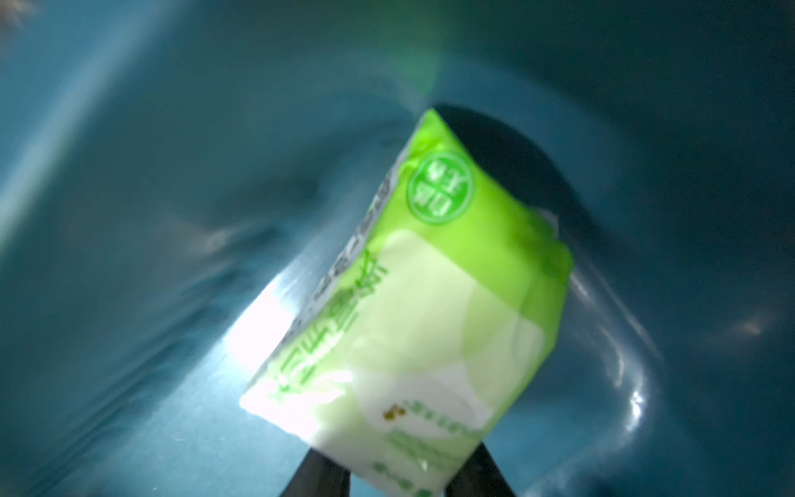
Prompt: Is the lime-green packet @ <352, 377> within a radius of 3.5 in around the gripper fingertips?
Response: Yes

